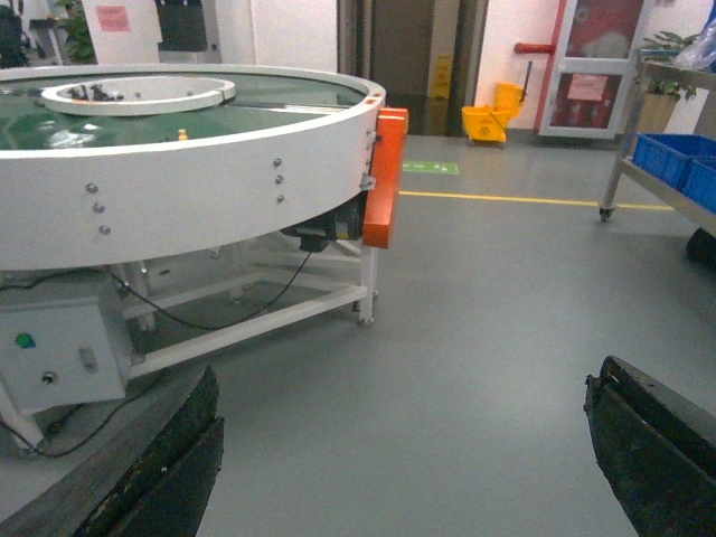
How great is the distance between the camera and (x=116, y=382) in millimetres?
1204

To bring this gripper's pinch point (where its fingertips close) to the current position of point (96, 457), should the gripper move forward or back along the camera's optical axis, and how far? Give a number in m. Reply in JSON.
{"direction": "back", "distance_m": 0.031}

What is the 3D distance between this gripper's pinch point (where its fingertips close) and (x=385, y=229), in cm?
131.2

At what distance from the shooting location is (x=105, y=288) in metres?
1.140

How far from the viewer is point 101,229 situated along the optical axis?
92.6 cm

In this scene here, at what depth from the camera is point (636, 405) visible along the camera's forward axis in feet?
0.284

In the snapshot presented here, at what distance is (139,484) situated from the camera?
0.228ft

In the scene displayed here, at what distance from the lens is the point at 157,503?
77 mm

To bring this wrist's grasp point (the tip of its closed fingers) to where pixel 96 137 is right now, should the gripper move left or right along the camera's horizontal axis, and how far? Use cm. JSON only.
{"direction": "left", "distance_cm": 69.1}

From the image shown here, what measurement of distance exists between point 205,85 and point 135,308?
90.8cm

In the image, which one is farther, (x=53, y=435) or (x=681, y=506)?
(x=53, y=435)

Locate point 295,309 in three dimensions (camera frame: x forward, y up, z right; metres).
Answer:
(1.582, -0.108, -0.251)

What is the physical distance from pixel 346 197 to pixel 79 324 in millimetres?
754

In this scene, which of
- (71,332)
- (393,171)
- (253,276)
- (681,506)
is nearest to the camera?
(681,506)

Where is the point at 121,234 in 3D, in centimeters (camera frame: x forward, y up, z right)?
(94.4, 9.2, -51.5)

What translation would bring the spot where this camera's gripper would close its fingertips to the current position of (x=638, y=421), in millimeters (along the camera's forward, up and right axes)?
(-15, -5, 42)

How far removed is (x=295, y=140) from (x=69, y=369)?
813 mm

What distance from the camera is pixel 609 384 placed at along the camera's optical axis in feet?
0.318

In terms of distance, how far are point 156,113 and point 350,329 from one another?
1.001 meters

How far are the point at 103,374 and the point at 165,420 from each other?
130.5 cm

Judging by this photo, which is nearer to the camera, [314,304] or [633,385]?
[633,385]

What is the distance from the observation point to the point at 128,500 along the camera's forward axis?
0.219ft

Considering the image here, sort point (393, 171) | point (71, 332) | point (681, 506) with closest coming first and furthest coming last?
point (681, 506)
point (71, 332)
point (393, 171)

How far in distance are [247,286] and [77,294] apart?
0.923 meters

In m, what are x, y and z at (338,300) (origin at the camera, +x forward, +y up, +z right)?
(1.674, -0.081, -0.109)

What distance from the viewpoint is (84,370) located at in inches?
45.60

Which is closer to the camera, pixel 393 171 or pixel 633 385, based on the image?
pixel 633 385
